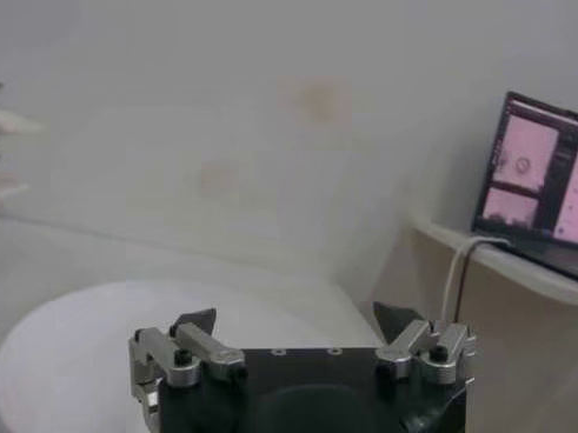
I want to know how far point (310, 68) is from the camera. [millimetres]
Its depth is about 683 millimetres.

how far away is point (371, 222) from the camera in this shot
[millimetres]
I'd say 767 millimetres.

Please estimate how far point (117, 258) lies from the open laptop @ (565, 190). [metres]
It comes to 0.810 metres.

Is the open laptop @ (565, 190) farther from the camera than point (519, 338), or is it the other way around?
Point (519, 338), it's more distant.

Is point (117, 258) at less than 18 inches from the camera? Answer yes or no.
no

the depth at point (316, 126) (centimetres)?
70.6 centimetres from the camera.

